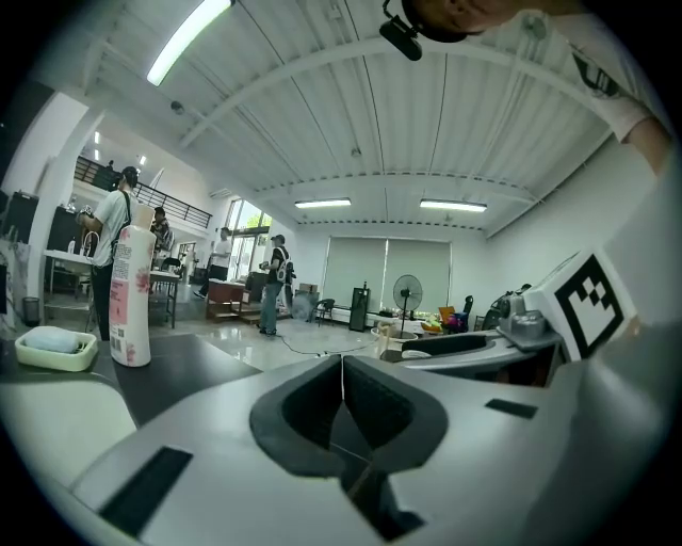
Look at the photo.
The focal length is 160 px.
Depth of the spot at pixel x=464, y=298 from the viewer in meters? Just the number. 3.92
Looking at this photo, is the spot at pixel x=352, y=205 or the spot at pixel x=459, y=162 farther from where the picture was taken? spot at pixel x=352, y=205
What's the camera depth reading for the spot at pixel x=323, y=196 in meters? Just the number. 3.65
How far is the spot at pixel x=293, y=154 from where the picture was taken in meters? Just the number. 2.33
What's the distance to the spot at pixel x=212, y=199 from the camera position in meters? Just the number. 6.02
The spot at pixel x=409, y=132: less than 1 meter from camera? no
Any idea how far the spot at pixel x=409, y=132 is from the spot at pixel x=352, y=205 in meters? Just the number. 2.34
